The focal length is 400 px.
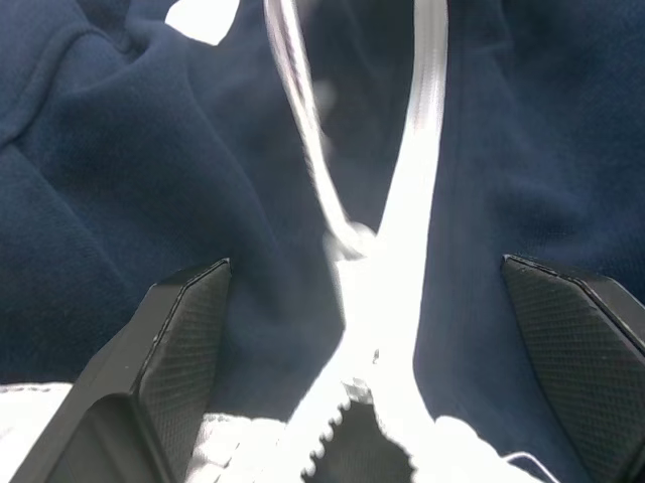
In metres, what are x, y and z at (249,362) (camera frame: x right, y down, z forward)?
(-0.017, 0.028, 0.092)

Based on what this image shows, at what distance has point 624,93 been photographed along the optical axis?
10.4 centimetres

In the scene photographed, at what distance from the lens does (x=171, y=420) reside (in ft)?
0.22

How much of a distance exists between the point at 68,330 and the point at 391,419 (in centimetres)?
7.1

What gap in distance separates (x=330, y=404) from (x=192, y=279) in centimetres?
3.8

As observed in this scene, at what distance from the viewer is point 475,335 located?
97 millimetres

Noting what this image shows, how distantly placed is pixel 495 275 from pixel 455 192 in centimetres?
2.5

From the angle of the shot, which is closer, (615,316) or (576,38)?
(615,316)

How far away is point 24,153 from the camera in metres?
0.10

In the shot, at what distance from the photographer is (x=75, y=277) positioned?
0.286ft

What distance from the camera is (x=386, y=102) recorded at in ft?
0.40

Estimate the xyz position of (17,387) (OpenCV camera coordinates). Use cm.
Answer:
(-6.4, 3.0, 8.2)

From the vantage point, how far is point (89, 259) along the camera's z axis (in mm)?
90

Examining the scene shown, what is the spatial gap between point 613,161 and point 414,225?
56mm

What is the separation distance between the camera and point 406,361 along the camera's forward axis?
88 mm

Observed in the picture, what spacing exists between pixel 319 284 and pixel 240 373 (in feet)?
0.09

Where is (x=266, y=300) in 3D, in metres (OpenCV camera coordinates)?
(-0.014, 0.014, 0.100)

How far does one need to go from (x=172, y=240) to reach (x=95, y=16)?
80 millimetres

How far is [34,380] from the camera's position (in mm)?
84

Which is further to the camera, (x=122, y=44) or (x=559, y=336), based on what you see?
(x=122, y=44)
